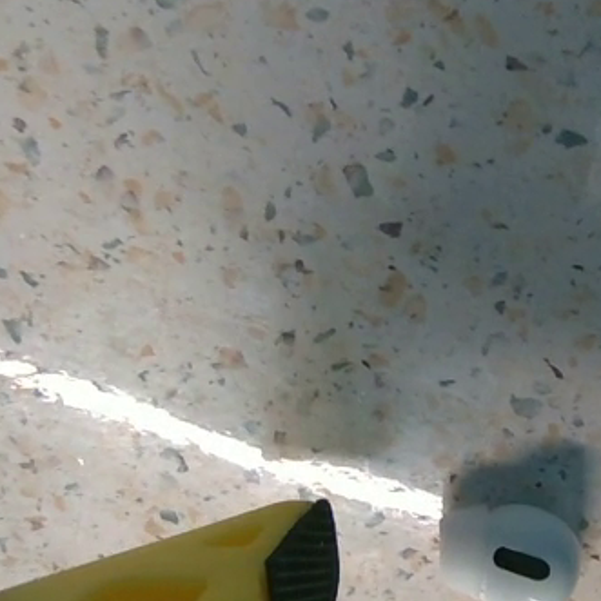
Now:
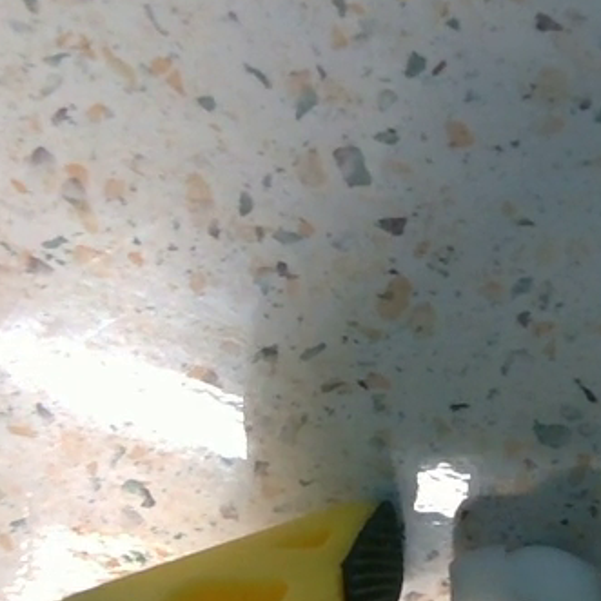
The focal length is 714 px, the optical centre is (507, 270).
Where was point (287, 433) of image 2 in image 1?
[302, 406]
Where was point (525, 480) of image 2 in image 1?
[504, 447]
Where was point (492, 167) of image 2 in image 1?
[473, 181]
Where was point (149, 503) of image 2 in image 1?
[183, 469]
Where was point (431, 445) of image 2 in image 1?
[423, 417]
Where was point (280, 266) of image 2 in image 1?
[298, 262]
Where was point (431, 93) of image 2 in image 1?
[422, 121]
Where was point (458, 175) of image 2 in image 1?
[444, 187]
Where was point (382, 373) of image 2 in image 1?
[382, 353]
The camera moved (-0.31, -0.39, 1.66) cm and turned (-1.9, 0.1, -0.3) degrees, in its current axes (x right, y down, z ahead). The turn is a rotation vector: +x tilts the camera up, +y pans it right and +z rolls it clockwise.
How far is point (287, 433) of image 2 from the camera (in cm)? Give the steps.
Same point in image 1: (302, 406)
Lens distortion: small
With the camera's turn undone = (302, 406) rotated by (1.9, -0.1, 0.3) degrees = (301, 381)
Parallax in y = 381 - 433 = -52 px
Pixels from centre = 381 - 270 = 111 px
Depth = (focal length * move down - pixels from centre * move ahead) / parallax = (714 * (-0.39) - 111 * 1.66) / (-52) = (-278.46 - 184.26) / (-52) = -462.72 / (-52) = 8.9 cm
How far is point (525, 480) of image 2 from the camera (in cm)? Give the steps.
Same point in image 1: (504, 447)
Lens distortion: small
With the camera's turn undone = (504, 447) rotated by (1.9, -0.1, 0.3) degrees = (502, 422)
Parallax in y = 422 - 480 = -58 px
Pixels from centre = 422 - 270 = 152 px
Depth = (focal length * move down - pixels from centre * move ahead) / parallax = (714 * (-0.39) - 152 * 1.66) / (-58) = (-278.46 - 252.32) / (-58) = -530.78 / (-58) = 9.2 cm
